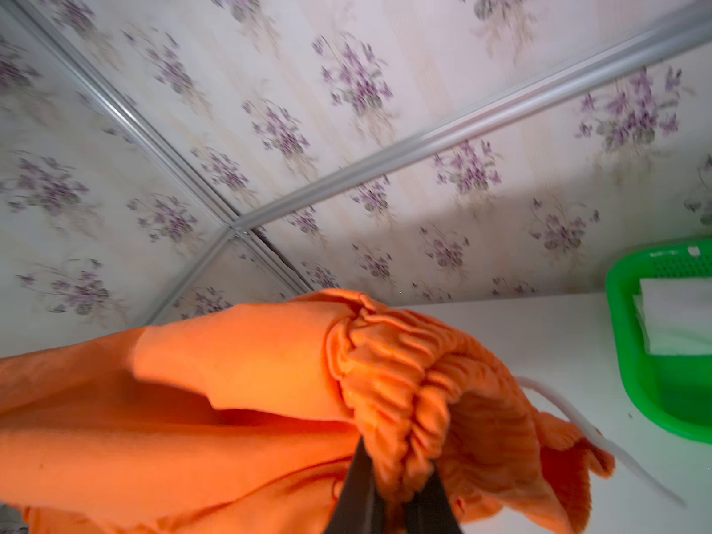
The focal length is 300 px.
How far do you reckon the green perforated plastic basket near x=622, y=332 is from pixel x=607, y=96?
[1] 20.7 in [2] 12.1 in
2
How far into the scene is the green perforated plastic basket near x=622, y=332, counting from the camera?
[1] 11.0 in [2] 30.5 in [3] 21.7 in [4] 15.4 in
4
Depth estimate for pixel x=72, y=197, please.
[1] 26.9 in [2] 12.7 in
1
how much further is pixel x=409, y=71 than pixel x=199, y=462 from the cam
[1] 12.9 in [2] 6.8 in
1
